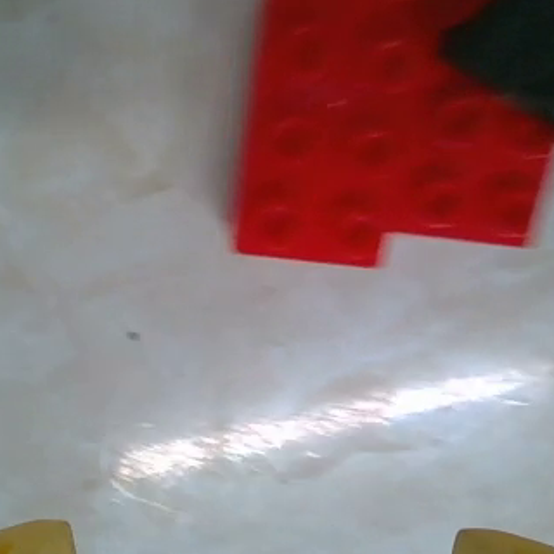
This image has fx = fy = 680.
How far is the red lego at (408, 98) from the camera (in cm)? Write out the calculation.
Physical size: about 5.4 cm
Opposite edges: (251, 75), (532, 116)
Size in pixels = sqrt((532 - 251)^2 + (116 - 75)^2) = 284 px
Depth = focal length * physical size / size in pixels = 680 * 5.4 / 284 = 12.9 cm
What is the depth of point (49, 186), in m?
0.145
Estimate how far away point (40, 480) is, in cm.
17.2
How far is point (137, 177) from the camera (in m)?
0.147
